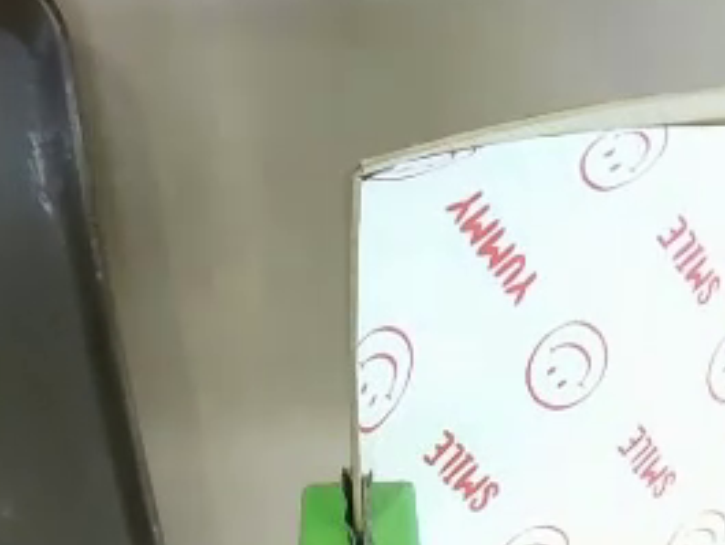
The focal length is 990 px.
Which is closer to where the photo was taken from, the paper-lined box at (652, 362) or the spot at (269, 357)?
The paper-lined box at (652, 362) is nearer.

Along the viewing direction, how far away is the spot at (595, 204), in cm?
About 15.9 cm from the camera.

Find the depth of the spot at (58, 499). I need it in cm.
About 37.1 cm from the camera.

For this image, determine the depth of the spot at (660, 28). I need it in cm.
That's 34.3 cm.

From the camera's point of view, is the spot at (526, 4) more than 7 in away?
Yes

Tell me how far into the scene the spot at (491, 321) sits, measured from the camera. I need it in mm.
About 160 mm.

